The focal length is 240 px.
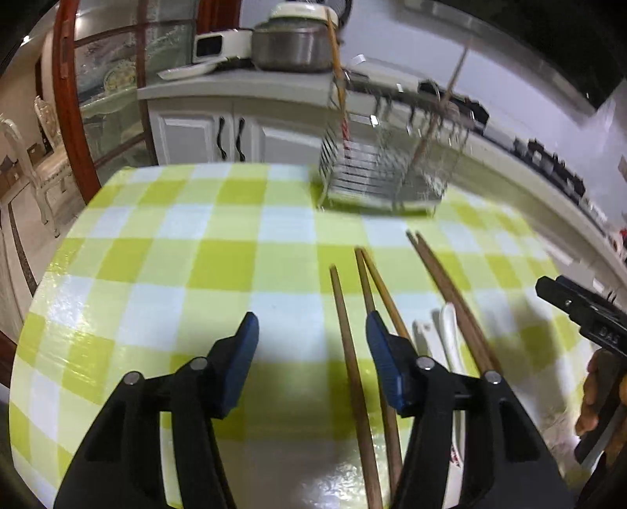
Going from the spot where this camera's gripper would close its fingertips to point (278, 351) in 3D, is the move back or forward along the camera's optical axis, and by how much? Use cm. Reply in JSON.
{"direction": "forward", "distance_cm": 3.0}

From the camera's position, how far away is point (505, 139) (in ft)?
1.62

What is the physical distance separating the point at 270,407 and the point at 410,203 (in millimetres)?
248

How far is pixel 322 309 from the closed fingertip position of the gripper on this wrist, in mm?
58

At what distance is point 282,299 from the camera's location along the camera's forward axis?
189 mm

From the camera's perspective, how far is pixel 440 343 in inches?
6.80

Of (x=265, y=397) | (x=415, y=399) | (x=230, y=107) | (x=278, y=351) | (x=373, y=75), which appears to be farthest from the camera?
(x=373, y=75)

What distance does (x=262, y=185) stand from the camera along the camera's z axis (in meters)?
0.29

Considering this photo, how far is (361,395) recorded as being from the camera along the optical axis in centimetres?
14.4

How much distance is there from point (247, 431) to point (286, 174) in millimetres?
297

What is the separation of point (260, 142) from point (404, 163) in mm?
444

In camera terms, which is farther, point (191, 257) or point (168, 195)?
point (168, 195)

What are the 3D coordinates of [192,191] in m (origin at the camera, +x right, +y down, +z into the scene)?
(-0.151, -0.084, 0.270)

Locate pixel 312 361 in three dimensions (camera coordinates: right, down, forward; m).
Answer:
(-0.001, 0.073, 0.158)

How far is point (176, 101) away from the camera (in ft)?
1.68

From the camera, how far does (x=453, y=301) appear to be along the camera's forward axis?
8.05 inches

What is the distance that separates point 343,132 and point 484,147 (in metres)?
0.33

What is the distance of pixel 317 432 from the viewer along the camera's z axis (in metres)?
0.12

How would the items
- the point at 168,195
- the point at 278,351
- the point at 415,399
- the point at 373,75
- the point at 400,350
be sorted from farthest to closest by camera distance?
the point at 373,75, the point at 168,195, the point at 278,351, the point at 400,350, the point at 415,399

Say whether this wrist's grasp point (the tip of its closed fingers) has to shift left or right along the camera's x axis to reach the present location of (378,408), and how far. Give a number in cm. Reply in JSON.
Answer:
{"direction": "right", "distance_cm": 4.5}

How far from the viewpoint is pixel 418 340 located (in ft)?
0.58

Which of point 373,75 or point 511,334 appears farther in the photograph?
point 373,75

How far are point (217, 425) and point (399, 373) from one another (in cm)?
12.1

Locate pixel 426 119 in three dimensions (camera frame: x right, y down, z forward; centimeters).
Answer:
(10.6, -12.9, 18.0)

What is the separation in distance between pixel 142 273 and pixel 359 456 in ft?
0.75

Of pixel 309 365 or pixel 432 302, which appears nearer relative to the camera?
pixel 309 365

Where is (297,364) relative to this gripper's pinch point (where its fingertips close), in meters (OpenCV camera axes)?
(-0.010, 0.039, 0.025)
